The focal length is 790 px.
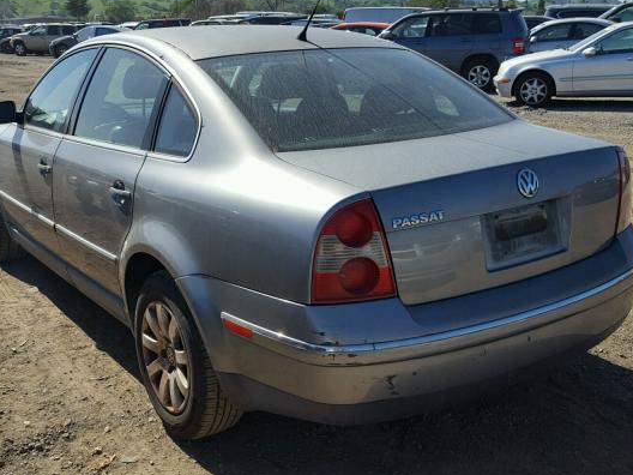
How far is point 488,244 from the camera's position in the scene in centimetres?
284

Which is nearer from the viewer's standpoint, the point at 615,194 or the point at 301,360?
the point at 301,360

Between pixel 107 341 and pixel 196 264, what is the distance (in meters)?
1.78

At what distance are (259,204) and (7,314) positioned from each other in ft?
9.34

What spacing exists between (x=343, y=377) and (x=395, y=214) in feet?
1.87

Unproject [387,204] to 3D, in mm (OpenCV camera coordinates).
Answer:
(240, -111, 2653)

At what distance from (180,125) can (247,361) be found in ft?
3.72

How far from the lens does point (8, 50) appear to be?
151ft

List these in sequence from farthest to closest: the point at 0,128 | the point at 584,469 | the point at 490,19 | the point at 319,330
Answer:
the point at 490,19 > the point at 0,128 > the point at 584,469 > the point at 319,330

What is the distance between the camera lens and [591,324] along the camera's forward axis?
3.11 m

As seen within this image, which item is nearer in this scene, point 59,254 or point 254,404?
point 254,404

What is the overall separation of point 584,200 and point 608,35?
1221 cm

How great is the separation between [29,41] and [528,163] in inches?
1763

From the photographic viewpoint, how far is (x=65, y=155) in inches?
164

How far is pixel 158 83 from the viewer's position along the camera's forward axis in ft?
11.9

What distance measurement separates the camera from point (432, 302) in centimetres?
274

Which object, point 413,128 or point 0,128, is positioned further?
point 0,128

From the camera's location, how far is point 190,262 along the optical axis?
10.0ft

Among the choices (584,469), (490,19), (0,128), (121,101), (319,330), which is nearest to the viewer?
(319,330)

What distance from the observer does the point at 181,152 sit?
3342 mm

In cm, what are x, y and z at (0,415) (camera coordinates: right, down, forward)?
(-149, 84, 371)

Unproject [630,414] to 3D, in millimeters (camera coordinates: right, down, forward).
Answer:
(1409, 795, 3541)

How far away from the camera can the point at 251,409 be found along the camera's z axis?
9.94 feet
